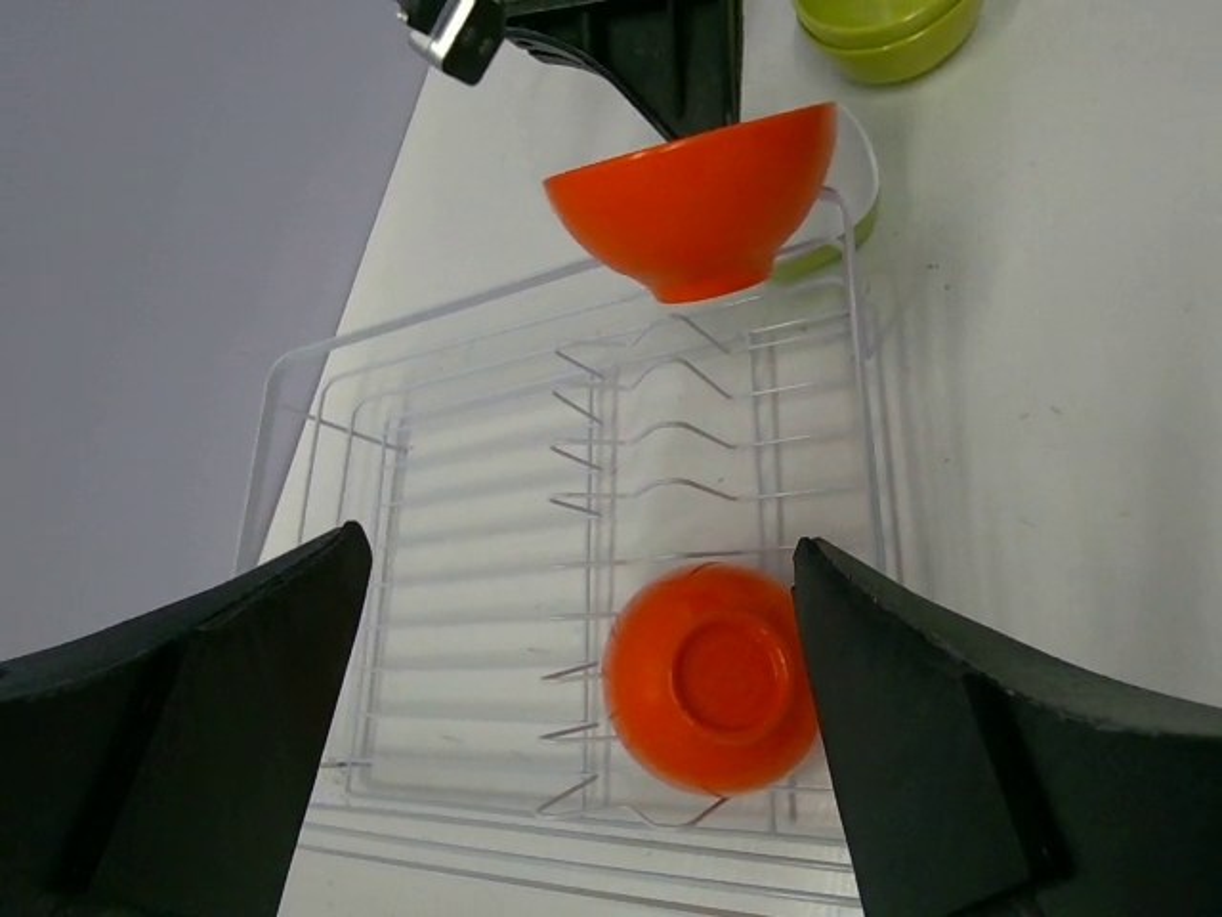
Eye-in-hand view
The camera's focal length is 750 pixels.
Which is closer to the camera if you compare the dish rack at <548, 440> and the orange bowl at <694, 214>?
From the camera's viewpoint, the closer of the dish rack at <548, 440> and the orange bowl at <694, 214> is the orange bowl.
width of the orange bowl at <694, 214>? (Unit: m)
To grasp the orange bowl at <694, 214>, the gripper must open about 0.086 m.
